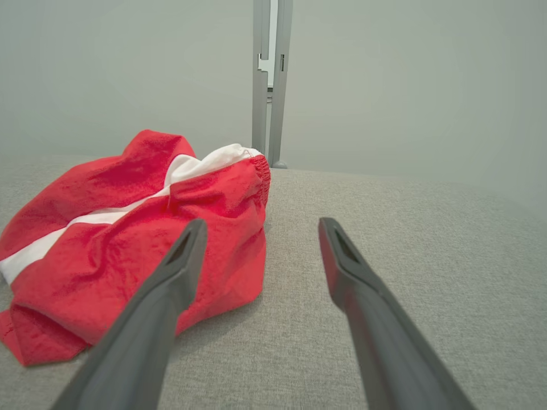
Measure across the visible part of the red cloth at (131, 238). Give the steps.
True size ≈ 21.8 cm
Opposite edges: (1, 270), (265, 207)
Apparent size = √((265 - 1)² + (270 - 207)²) = 271 px
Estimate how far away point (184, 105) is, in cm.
70.7
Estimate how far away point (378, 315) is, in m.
0.068
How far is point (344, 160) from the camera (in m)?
0.746
